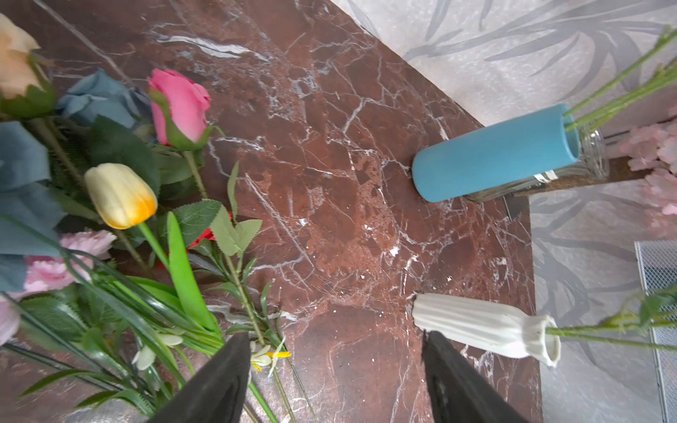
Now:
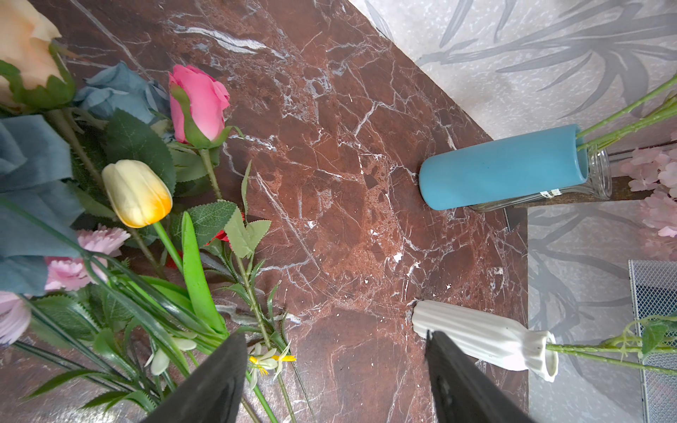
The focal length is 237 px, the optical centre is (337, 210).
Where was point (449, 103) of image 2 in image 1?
[440, 96]
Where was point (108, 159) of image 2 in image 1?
[92, 165]
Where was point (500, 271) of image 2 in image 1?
[504, 261]
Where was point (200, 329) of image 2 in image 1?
[188, 326]
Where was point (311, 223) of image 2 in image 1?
[303, 221]
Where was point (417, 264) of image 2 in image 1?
[415, 258]
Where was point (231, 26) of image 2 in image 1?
[213, 33]
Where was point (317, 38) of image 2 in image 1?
[301, 39]
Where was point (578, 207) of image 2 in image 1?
[580, 192]
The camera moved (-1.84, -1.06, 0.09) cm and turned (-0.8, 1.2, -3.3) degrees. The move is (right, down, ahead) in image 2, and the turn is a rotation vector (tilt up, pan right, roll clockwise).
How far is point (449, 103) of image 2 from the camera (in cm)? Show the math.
Match in image 1: (440, 96)
Lens distortion: small, but non-square pixels can throw off triangulation
Depth by eye: about 54.9 cm
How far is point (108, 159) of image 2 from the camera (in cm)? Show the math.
Match in image 1: (92, 165)
Lens distortion: small
Without the rotation = (92, 165) rotated by (0.8, -1.2, 3.3) degrees = (84, 146)
Shift in x = 84 - 108 = -24 px
Pixels from centre = 84 - 337 = -253 px
Depth = (focal length * move right - pixels from centre * move ahead) / shift = (237 * (-1.84) - (-253) * 0.09) / (-24) = (-436.08 - (-22.77)) / (-24) = -413.31 / (-24) = 17.2 cm
